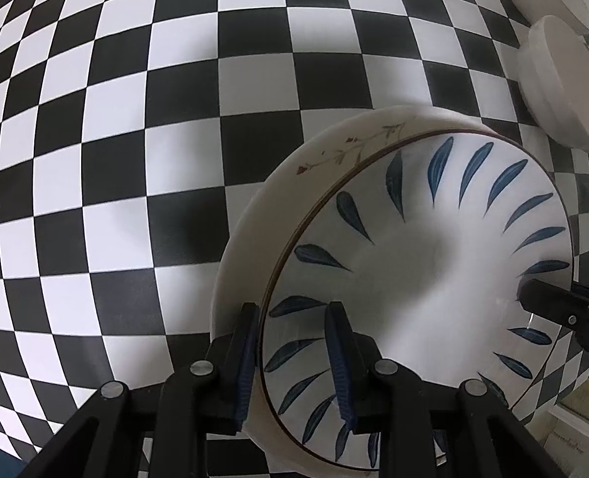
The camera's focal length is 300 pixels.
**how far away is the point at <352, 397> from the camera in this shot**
Approximately 6.9 cm.

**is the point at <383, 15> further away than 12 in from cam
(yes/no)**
no

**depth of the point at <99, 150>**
I'd say 13.5 cm.

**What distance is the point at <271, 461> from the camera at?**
Its depth is about 15.5 cm.

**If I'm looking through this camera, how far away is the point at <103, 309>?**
Maybe 13.9 cm.

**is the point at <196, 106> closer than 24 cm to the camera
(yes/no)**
yes

